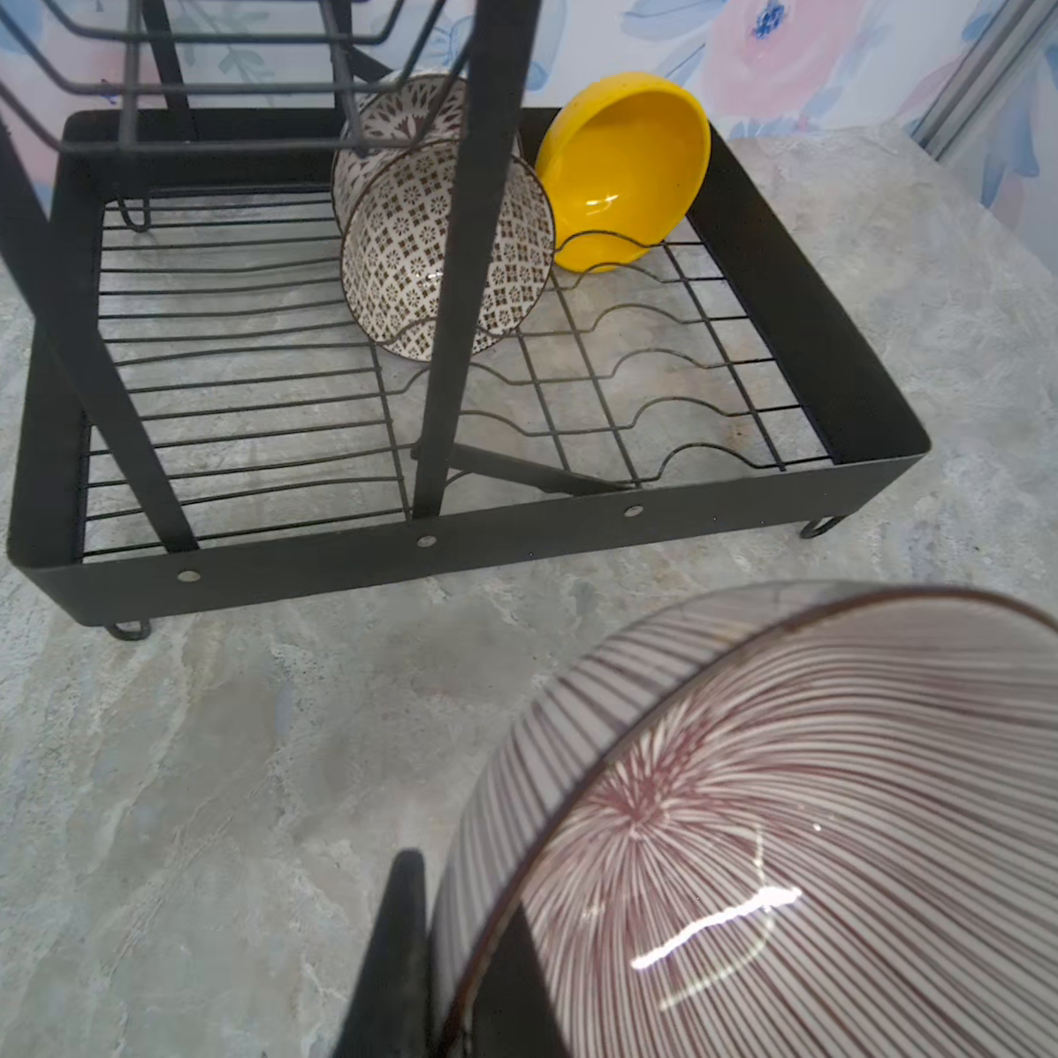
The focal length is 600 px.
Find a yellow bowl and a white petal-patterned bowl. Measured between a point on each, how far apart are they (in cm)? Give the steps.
Yellow bowl: at (627, 149), depth: about 38.5 cm
White petal-patterned bowl: at (809, 817), depth: about 12.0 cm
Offset across the image: about 29.2 cm
Depth offset = 38.5 - 12.0 = 26.5 cm
Straight-line distance = sqrt(offset across the image^2 + depth offset^2) = sqrt(29.2^2 + 26.5^2) = 39.4 cm
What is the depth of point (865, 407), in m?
0.318
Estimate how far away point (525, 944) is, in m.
0.072
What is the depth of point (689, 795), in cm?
12.4
